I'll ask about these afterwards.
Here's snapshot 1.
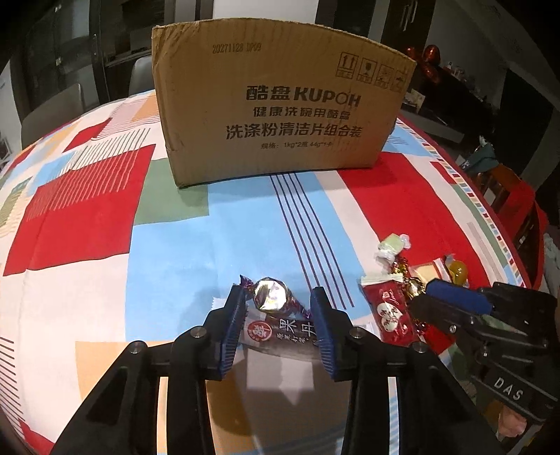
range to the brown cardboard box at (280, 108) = 0.149 meters.
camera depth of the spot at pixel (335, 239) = 0.174 meters.
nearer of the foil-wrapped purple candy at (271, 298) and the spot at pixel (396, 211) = The foil-wrapped purple candy at (271, 298).
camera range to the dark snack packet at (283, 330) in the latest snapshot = 0.114 meters.
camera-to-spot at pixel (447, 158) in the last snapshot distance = 0.331 meters.
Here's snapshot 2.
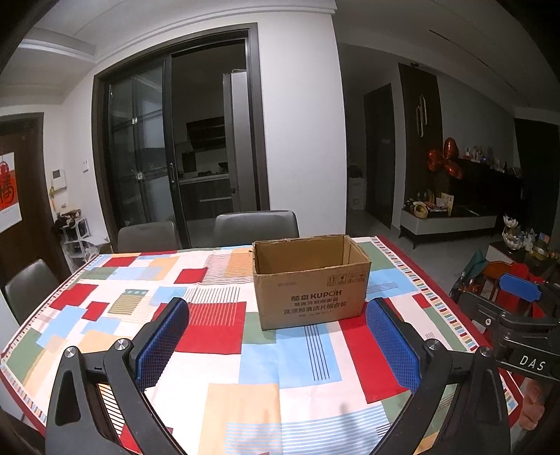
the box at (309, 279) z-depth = 0.388 meters.
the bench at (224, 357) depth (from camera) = 0.371 meters.
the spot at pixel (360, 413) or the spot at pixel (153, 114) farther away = The spot at pixel (153, 114).
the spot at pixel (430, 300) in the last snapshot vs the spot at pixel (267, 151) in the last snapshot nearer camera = The spot at pixel (430, 300) in the last snapshot.
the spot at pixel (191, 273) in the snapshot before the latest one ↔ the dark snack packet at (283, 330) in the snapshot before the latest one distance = 0.076 meters.
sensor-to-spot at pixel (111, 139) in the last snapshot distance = 1.357 meters.
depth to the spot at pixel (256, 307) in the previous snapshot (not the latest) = 0.122 meters.
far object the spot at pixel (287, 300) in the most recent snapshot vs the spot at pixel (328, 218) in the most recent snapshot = The spot at pixel (328, 218) in the most recent snapshot.
